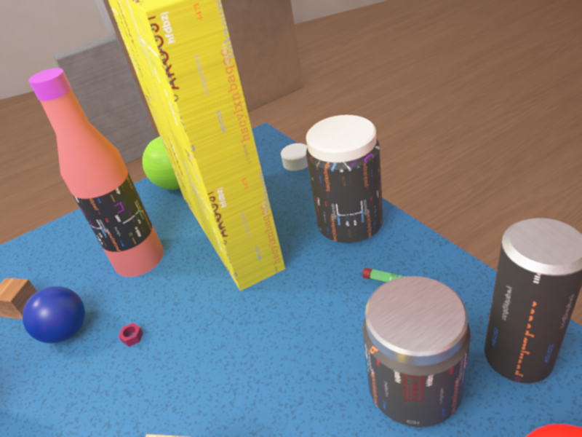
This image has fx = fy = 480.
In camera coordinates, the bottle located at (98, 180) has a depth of 467 mm.
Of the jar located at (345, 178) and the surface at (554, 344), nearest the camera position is the surface at (554, 344).
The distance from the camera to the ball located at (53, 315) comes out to 458 mm.
